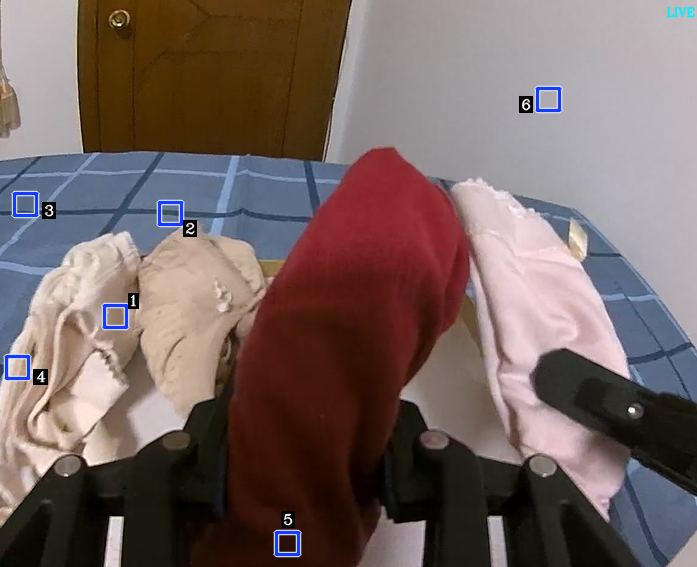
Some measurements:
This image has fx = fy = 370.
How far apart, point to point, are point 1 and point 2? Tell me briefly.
Best guess: 207 mm.
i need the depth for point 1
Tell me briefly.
176 mm, roughly.
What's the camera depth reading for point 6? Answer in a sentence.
It's 643 mm away.
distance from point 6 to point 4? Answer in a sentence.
That's roughly 911 mm.
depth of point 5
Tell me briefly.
Roughly 74 mm from the viewpoint.
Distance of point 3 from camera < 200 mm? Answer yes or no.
No
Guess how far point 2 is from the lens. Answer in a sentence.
The depth is 352 mm.
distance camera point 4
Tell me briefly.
Close to 131 mm.
